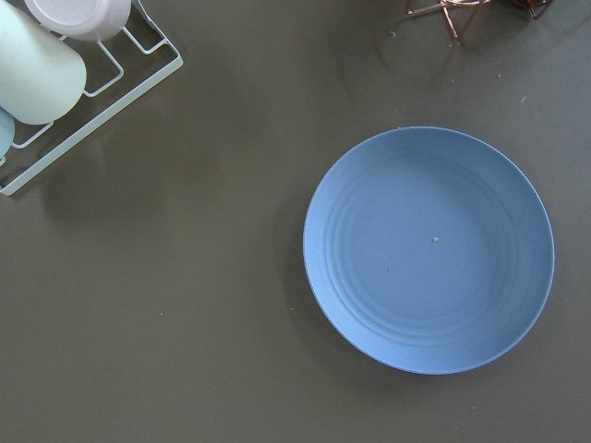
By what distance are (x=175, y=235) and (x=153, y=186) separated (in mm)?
56

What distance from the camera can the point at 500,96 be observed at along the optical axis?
443 millimetres

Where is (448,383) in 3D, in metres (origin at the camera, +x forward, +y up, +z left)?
(0.390, -0.145, -0.138)

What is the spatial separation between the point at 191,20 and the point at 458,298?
39.8cm

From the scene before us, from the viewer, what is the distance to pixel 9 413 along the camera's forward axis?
39.3 centimetres

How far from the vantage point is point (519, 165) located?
0.429 meters

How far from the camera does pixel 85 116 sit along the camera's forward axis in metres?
0.446

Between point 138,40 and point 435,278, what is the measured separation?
0.394 metres

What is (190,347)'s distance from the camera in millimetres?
400

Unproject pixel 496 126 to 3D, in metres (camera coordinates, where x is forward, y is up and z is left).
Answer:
(0.437, 0.099, -0.204)

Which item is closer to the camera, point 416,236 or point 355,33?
point 416,236

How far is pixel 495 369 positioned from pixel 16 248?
0.471 metres

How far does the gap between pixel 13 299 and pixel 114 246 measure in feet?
0.352

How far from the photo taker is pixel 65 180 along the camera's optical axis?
1.426 feet

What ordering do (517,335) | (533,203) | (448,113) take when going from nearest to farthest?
(517,335) → (533,203) → (448,113)

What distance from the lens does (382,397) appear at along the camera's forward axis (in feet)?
1.274

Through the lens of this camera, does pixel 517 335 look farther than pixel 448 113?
No

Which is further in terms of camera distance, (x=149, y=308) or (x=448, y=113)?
(x=448, y=113)

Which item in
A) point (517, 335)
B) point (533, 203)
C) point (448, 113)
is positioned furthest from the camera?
point (448, 113)

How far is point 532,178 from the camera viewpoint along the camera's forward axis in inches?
16.77

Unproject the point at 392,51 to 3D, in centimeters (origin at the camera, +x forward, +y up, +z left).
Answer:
(45.5, 18.3, -10.3)

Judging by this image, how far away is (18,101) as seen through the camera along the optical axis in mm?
334

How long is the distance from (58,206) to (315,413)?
32.0 centimetres
